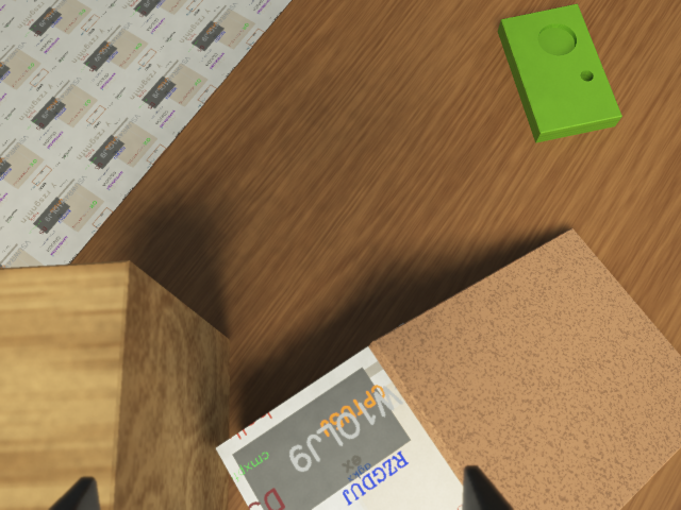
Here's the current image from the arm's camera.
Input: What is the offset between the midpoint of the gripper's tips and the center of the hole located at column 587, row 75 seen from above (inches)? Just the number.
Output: 9
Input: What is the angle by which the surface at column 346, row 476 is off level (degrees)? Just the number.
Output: 0
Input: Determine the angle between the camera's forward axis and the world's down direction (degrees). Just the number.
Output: 18
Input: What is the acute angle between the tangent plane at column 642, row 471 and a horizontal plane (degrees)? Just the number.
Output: 24
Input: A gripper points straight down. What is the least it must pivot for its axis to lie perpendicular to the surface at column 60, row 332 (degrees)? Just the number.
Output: 0
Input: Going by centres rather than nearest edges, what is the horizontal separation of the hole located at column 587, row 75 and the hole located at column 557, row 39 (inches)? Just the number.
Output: 1
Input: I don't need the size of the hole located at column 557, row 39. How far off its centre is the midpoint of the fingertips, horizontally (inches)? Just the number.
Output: 10
